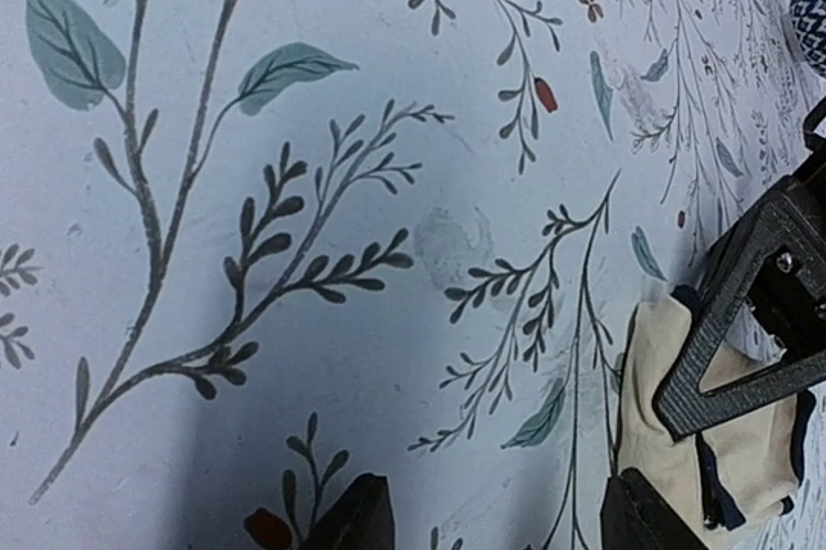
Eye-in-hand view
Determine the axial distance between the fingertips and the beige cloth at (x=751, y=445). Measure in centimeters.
7.0 centimeters

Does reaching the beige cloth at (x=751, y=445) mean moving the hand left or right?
right

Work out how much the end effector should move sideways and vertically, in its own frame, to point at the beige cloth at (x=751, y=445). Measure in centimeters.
right 11.1 centimeters, down 7.8 centimeters

